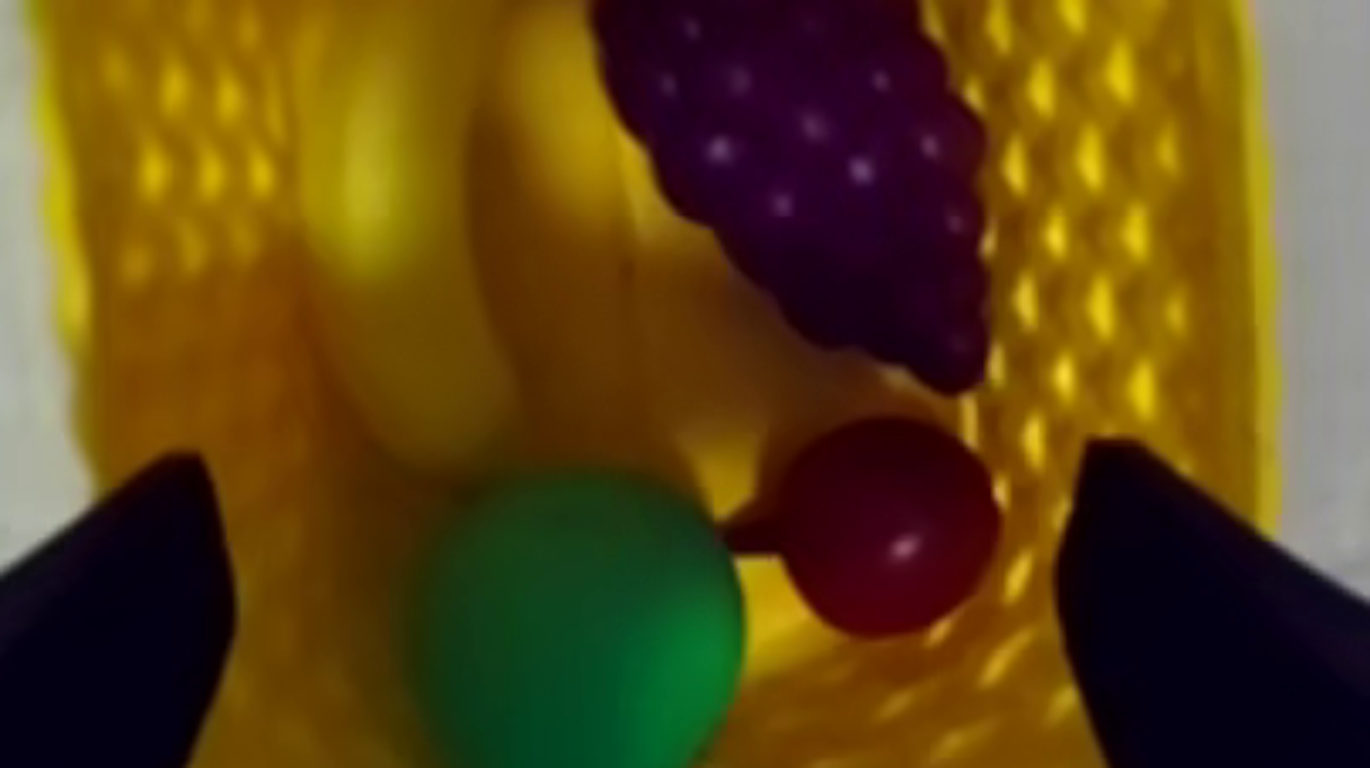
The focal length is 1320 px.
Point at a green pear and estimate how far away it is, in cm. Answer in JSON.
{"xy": [573, 644], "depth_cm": 21.3}
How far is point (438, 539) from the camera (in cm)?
22.7
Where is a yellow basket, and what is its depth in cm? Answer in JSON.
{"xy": [167, 11], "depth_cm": 18.3}
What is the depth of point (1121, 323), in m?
0.235
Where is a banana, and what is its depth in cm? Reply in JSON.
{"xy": [411, 214], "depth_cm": 23.1}
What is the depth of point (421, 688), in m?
0.218
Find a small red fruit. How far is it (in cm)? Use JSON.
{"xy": [894, 522], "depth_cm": 24.4}
